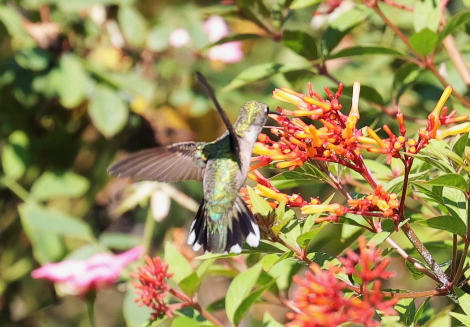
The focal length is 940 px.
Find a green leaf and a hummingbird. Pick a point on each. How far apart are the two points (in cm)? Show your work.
Green leaf: pixel (366, 52), depth ≈ 44.8 cm
Hummingbird: pixel (212, 174), depth ≈ 45.2 cm
Gap across the image ≈ 9.4 cm
Depth gap = 45.2 - 44.8 = 0.4 cm
Total distance = √(gap across the image² + depth gap²) = √(9.4² + 0.4²) = 9.4 cm
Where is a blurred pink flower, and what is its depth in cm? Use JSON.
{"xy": [88, 271], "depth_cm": 52.8}
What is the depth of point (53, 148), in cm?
68.0
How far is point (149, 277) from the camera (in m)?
0.40
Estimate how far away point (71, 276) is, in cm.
52.4
